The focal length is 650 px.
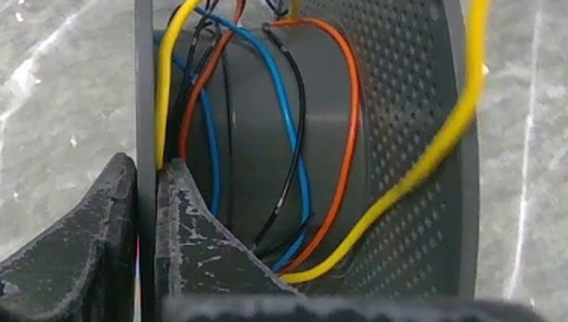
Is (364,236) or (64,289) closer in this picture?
(64,289)

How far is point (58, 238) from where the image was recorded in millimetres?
94

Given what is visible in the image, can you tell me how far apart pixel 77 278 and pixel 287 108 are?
0.11 m

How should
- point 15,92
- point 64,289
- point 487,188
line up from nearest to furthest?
point 64,289
point 15,92
point 487,188

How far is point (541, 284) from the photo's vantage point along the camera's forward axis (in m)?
0.34

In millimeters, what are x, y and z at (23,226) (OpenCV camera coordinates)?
(-126, 32, 305)

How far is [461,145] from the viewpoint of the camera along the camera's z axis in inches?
5.54

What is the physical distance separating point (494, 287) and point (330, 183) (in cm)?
18.7

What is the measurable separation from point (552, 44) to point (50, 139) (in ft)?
0.86

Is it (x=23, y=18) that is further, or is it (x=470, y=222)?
(x=23, y=18)

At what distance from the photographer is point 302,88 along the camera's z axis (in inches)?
7.22

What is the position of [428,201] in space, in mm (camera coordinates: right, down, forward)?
(31, 8, 152)

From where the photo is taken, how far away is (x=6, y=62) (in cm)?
30.9

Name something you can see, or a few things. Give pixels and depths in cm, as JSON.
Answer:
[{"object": "spool", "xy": [387, 30], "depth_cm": 16.6}]

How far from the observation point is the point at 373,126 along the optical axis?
0.17 metres

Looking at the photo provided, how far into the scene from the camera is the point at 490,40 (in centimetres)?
35.2

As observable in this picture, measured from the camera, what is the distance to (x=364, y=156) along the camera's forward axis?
18.1cm

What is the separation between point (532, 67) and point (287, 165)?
0.711ft
